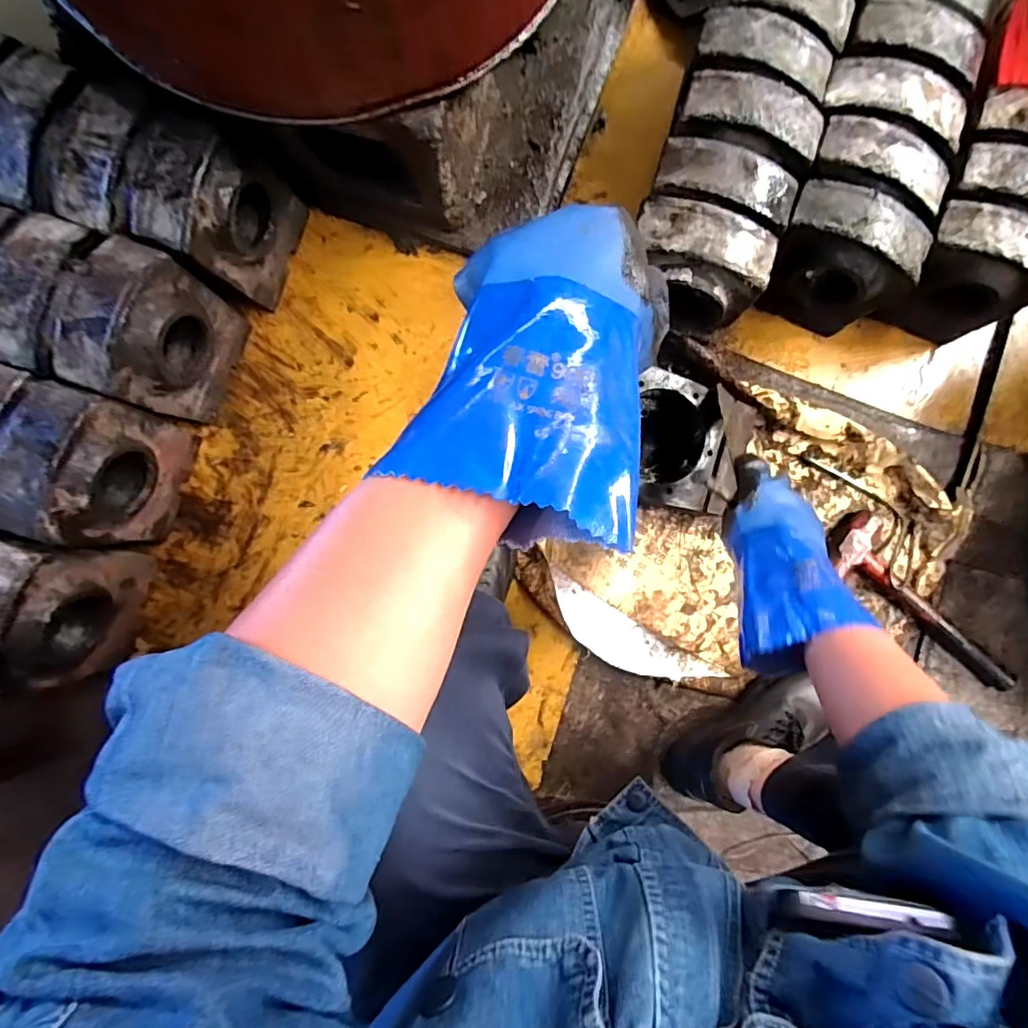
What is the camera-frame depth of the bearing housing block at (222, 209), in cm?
60.4
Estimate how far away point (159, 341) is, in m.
0.58
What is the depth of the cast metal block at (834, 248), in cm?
67.6
